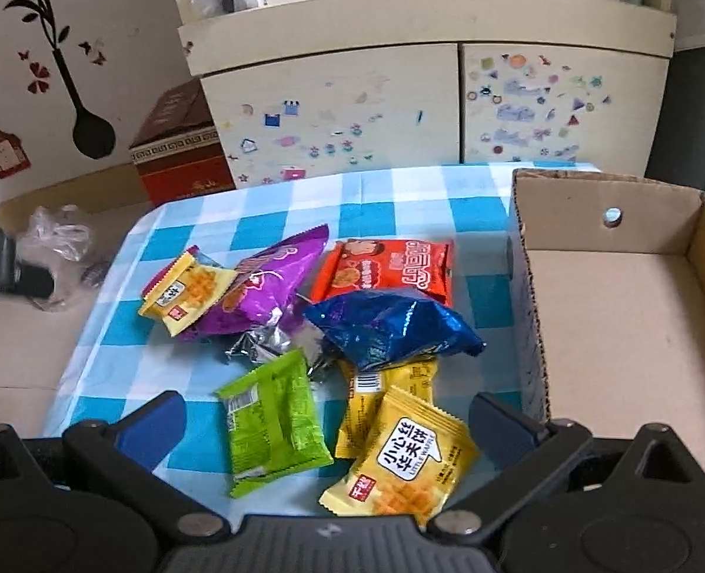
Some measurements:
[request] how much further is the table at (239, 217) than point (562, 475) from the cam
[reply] approximately 38.1 cm
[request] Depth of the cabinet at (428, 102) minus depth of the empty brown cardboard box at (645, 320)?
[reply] approximately 13.2 cm
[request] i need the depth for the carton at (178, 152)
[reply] approximately 62.9 cm
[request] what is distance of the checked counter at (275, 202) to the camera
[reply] approximately 45.8 cm
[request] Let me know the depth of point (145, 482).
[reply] approximately 6.3 cm
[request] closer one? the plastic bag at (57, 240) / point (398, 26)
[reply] point (398, 26)
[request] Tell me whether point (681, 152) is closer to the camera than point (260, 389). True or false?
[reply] false
